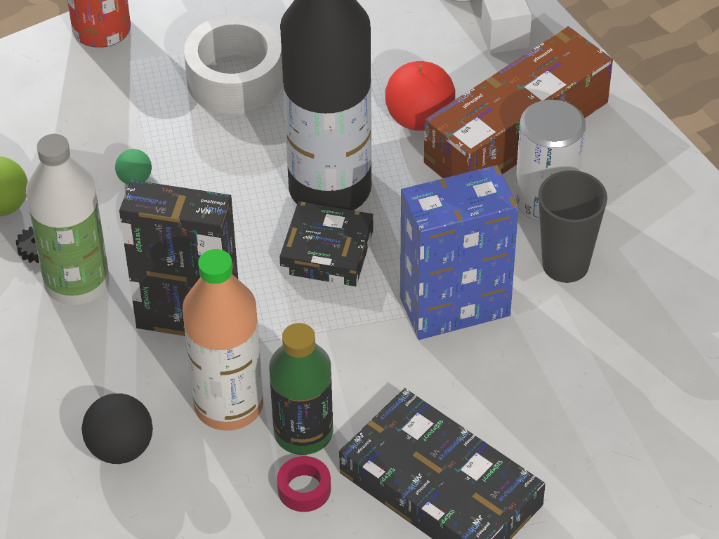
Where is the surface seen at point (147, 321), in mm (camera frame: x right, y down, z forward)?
(-211, 51, 2107)

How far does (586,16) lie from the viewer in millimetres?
3516

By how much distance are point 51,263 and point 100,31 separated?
1.190ft

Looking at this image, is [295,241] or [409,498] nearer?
[409,498]

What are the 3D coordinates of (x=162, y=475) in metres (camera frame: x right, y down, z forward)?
(-0.187, 0.195, 2.009)

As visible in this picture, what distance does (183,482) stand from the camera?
2004 mm

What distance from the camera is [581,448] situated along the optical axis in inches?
79.70

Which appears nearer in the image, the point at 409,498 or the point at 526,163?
the point at 409,498

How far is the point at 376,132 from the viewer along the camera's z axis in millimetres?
2288

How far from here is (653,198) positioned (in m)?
2.224

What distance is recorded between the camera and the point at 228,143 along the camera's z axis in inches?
89.75

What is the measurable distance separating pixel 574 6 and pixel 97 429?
1769 millimetres

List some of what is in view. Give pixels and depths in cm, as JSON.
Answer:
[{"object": "bottle", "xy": [222, 346], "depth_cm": 193.8}]

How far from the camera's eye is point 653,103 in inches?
91.03

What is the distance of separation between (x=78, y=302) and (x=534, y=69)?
54.2 cm

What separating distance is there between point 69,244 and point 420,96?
418 mm

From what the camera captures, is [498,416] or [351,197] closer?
[498,416]

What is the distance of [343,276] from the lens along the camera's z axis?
84.36 inches
